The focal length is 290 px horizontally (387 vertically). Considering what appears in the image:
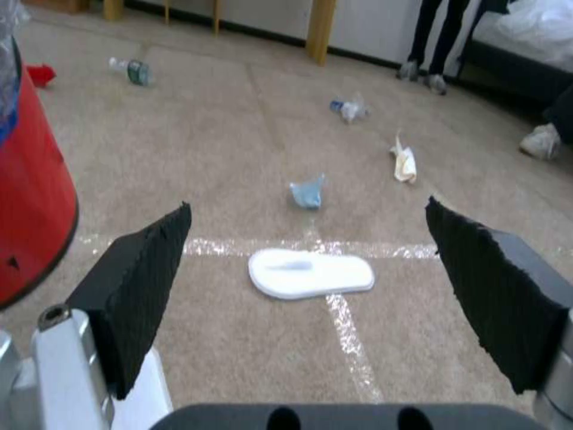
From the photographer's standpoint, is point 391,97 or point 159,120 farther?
point 391,97

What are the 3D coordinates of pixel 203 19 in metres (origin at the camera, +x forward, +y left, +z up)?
(2.171, 0.633, 1.102)

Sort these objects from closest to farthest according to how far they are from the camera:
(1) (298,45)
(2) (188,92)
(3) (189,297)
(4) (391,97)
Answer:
(3) (189,297) → (2) (188,92) → (4) (391,97) → (1) (298,45)

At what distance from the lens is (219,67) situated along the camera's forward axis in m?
1.52

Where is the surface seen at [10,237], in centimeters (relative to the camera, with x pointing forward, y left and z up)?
(24.0, 22.9, -1.4)

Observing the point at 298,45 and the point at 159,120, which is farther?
the point at 298,45

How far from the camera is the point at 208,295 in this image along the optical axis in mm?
518

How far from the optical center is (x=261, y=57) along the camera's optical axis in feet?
6.21

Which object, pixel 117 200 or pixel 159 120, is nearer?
pixel 117 200

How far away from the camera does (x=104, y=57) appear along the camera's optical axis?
125.5 cm

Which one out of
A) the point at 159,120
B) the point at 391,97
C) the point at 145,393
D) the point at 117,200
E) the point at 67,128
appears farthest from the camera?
the point at 391,97

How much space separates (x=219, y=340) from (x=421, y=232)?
0.62 metres

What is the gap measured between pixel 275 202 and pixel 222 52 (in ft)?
4.15

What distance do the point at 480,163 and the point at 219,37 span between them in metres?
1.69

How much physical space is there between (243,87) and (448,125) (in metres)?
1.20

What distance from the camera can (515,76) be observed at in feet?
7.71

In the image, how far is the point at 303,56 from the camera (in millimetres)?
2189

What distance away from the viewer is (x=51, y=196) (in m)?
0.27

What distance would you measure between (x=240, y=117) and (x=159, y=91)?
0.32 metres

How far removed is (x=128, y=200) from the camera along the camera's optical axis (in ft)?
2.12

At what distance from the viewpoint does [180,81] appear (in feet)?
4.11

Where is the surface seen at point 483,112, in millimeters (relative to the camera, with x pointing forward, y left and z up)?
(2189, -1475, 584)

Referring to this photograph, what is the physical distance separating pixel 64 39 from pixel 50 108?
0.64 metres
